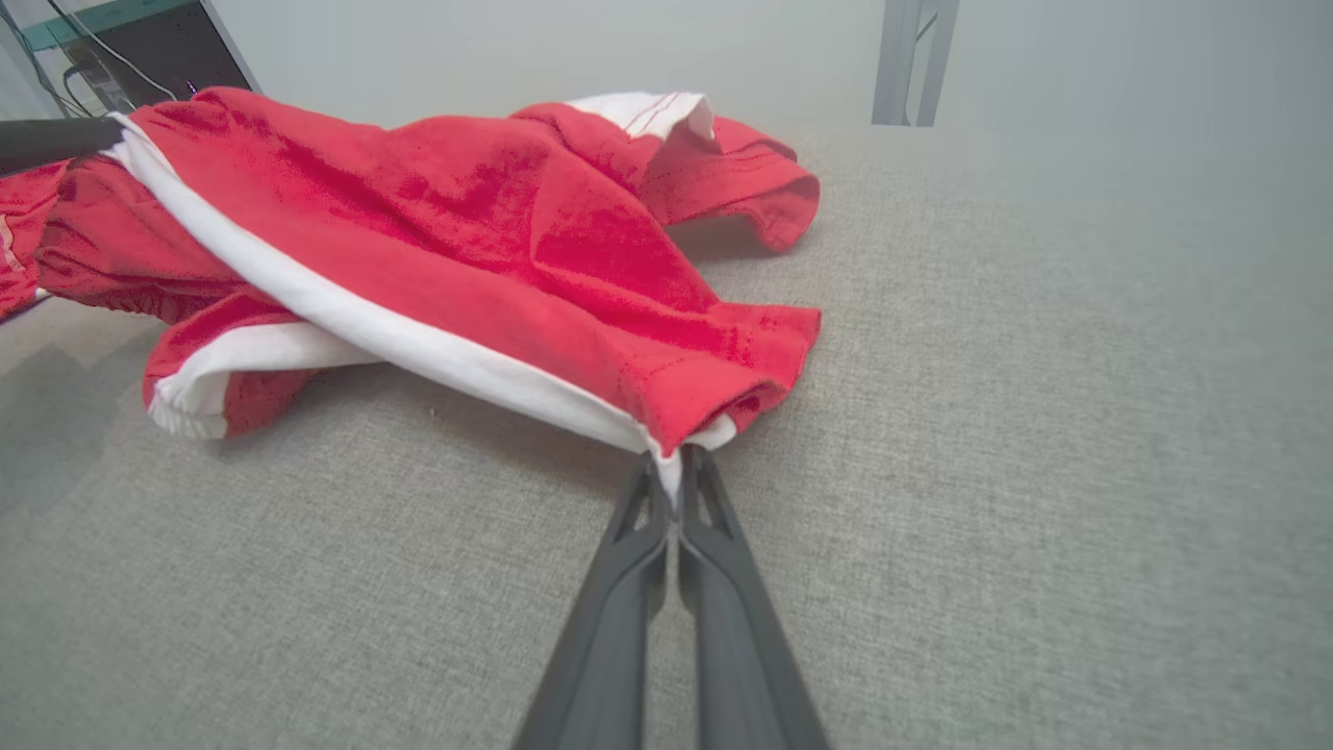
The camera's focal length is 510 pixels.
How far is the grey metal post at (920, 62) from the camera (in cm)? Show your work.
Physical span ≈ 7.0 cm
Endpoints: (880, 56), (946, 66)
Span in the image = sqrt((946 - 880)^2 + (66 - 56)^2) = 67 px
Distance from the camera = focal length * physical span / span in the image = 510 * 7.0 / 67 = 53.3 cm
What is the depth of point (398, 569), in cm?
14.2
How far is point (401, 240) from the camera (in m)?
0.18
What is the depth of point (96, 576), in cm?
16.2
